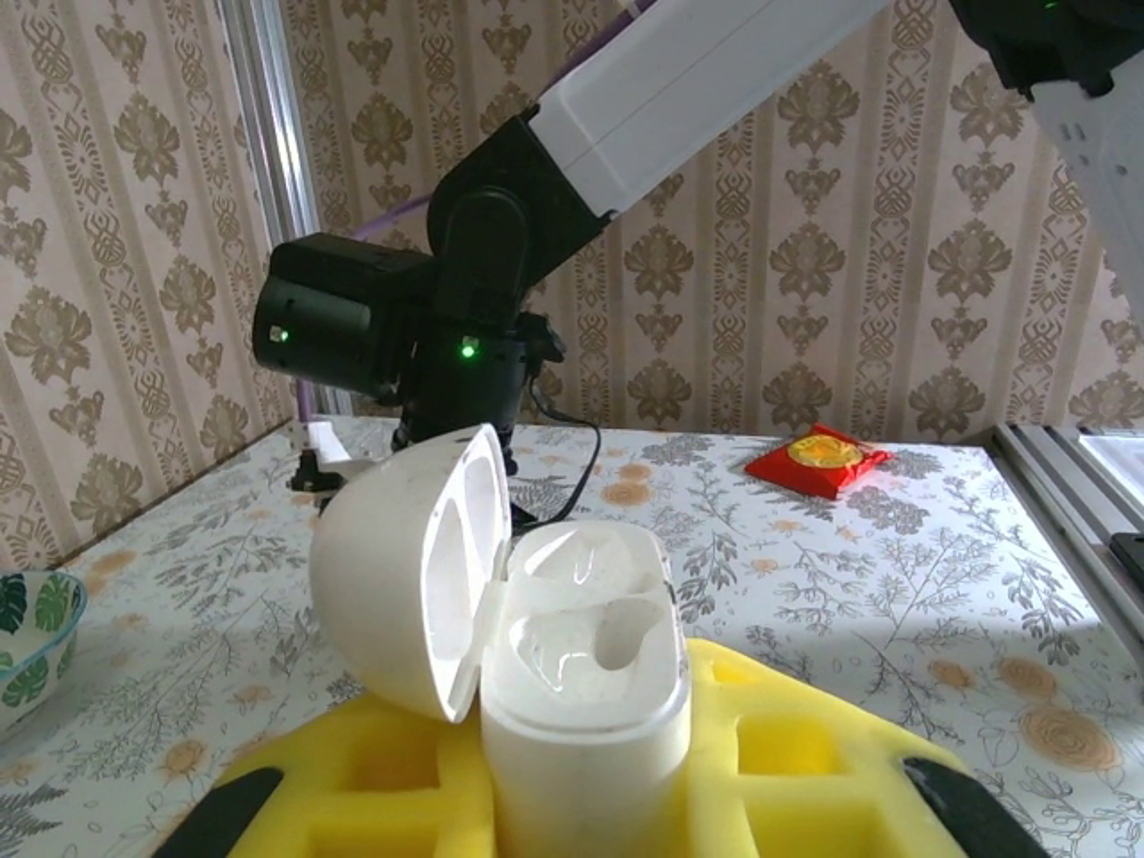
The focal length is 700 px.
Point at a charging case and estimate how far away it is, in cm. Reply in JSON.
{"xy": [558, 624], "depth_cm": 7.3}
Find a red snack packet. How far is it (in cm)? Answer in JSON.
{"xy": [819, 463], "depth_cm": 57.3}
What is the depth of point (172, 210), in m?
0.623
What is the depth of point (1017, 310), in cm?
62.7
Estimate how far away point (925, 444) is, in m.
0.696
